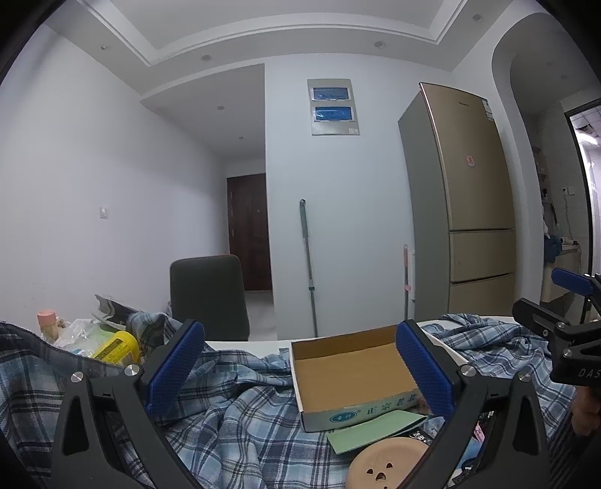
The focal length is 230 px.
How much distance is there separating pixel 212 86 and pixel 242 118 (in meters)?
0.821

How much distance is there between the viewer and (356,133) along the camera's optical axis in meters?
1.388

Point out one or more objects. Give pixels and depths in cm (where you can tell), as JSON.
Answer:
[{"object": "tan round lid", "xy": [383, 466]}, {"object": "yellow bottle", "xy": [117, 344], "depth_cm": 20.2}, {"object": "blue plaid shirt", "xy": [240, 425], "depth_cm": 20.2}, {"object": "green card", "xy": [376, 429], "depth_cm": 18.7}, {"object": "empty open cardboard box", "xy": [349, 376], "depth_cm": 32.6}]

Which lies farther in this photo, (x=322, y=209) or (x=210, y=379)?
(x=322, y=209)

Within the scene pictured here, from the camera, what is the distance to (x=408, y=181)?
138.7cm

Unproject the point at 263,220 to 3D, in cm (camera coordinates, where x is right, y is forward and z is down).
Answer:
(-65.5, 407.7, -58.8)

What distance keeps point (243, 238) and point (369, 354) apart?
155.65 inches

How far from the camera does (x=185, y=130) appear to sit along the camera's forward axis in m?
2.431

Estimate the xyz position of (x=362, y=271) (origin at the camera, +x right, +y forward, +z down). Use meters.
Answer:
(0.398, 1.447, 0.110)

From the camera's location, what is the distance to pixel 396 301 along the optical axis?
1.444 meters

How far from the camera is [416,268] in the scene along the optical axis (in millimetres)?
1395

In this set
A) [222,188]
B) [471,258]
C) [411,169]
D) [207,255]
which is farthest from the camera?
[222,188]

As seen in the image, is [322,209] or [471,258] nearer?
[471,258]

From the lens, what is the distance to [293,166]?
143.3cm

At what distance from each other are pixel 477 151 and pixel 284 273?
1.376 meters

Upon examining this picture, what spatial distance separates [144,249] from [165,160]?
1.047 metres

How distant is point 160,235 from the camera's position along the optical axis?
2090 mm

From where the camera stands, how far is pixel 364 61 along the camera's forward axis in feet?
4.360
